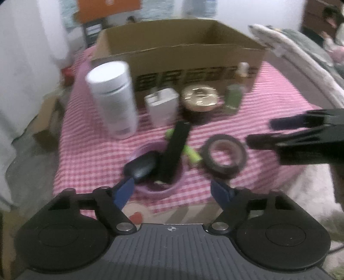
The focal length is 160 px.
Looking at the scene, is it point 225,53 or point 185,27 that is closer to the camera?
point 225,53

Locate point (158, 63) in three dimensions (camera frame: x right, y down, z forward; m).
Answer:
(-0.021, -0.113, 0.216)

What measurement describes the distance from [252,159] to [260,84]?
226mm

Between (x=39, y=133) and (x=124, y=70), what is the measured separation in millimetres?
707

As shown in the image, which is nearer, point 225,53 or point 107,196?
point 107,196

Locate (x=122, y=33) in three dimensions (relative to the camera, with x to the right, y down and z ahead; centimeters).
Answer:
(-12.1, -25.4, 30.7)

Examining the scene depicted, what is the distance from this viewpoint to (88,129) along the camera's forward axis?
24.2 cm

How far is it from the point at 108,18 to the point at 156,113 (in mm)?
972

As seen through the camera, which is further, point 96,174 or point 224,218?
point 96,174

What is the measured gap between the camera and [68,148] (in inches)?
8.69

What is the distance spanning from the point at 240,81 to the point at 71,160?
11.42 inches

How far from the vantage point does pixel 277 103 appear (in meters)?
0.299

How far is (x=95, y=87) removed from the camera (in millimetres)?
163

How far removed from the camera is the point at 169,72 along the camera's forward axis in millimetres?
235

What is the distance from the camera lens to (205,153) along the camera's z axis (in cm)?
21.5

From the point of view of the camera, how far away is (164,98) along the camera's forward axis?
229mm

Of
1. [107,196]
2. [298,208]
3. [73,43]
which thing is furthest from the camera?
[73,43]

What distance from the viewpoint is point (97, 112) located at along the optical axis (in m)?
0.263

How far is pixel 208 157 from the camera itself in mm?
212

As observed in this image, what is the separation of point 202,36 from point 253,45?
0.158 m

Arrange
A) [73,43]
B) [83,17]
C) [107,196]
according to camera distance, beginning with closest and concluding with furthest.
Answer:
1. [107,196]
2. [83,17]
3. [73,43]

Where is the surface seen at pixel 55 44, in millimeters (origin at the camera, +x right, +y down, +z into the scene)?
(-959, -786, 862)

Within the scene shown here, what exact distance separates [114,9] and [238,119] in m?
1.019
